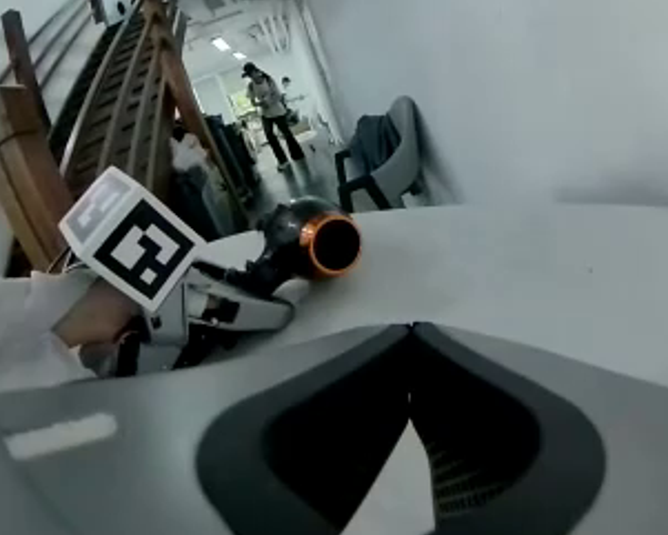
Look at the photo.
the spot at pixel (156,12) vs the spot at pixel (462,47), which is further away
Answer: The spot at pixel (156,12)
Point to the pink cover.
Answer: Not in view
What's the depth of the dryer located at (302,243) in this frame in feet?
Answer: Around 1.0 ft
